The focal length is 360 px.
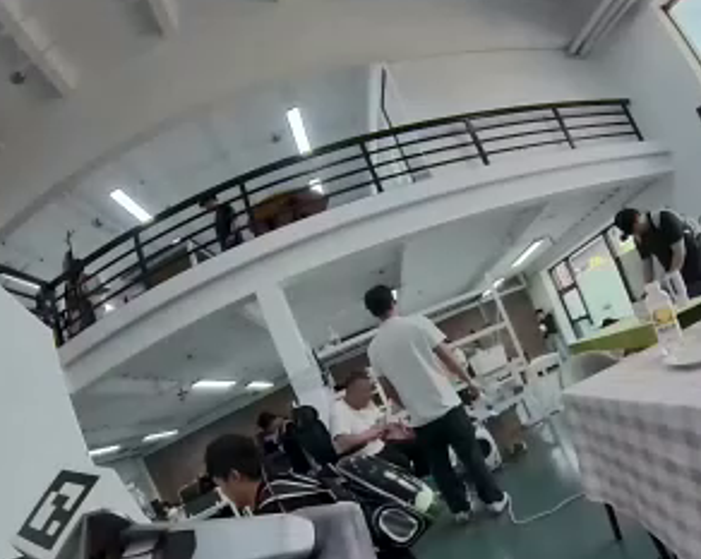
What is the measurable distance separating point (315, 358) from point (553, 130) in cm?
395.5

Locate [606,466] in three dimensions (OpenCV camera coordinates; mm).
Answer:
(605, 448, 651)

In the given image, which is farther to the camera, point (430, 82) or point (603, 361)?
point (430, 82)

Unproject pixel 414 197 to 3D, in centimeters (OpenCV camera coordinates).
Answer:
(60.2, -83.3, 378.6)

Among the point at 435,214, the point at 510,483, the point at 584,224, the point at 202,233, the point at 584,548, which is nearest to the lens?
the point at 584,548

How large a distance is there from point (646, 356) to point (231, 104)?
4.799 meters

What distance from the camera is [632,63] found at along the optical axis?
4.047 metres

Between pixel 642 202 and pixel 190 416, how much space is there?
7.513 meters

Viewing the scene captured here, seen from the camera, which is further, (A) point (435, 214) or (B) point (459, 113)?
(B) point (459, 113)

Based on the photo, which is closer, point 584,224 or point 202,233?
point 202,233

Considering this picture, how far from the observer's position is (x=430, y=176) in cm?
417.4

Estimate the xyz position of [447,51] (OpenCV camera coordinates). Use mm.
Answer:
(1049, -3143, 4781)

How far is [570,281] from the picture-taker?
5131 mm

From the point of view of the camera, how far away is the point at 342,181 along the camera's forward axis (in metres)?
4.275

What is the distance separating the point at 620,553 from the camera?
83.2 cm

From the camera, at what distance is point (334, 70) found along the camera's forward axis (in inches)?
182.29

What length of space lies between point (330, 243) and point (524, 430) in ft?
8.899

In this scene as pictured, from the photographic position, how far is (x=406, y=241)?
3.966m

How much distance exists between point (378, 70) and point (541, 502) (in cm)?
507.9

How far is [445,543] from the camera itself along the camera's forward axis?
5.690 feet

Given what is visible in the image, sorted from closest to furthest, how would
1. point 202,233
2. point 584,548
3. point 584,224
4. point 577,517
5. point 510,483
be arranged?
point 584,548 < point 577,517 < point 510,483 < point 202,233 < point 584,224

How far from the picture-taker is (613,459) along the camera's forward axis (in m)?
0.611

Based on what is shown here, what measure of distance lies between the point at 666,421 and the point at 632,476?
24.2cm
